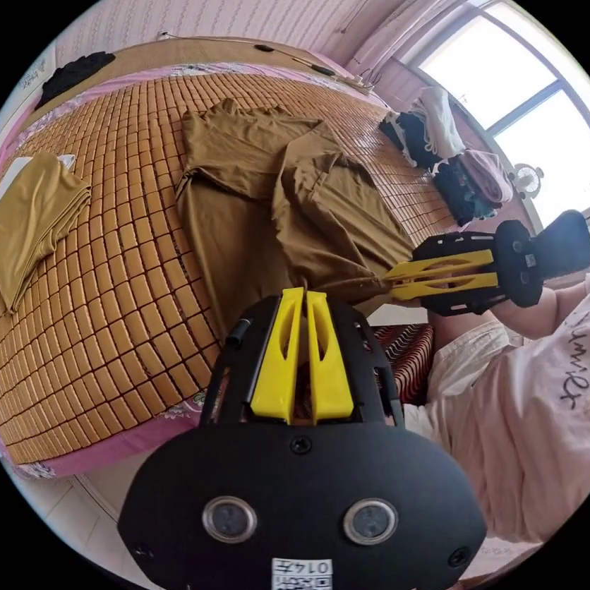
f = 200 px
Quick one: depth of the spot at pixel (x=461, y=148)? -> It's roughly 47.8 centimeters from the lens.
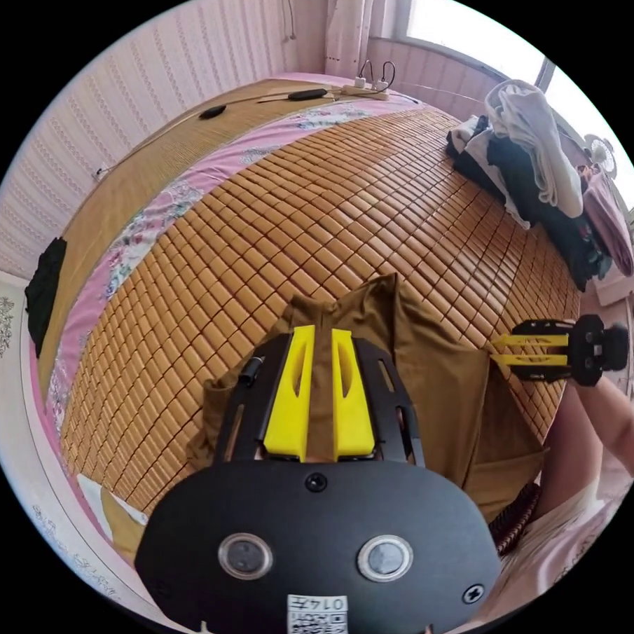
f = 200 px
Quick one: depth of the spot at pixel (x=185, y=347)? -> It's roughly 24.8 centimeters from the lens.
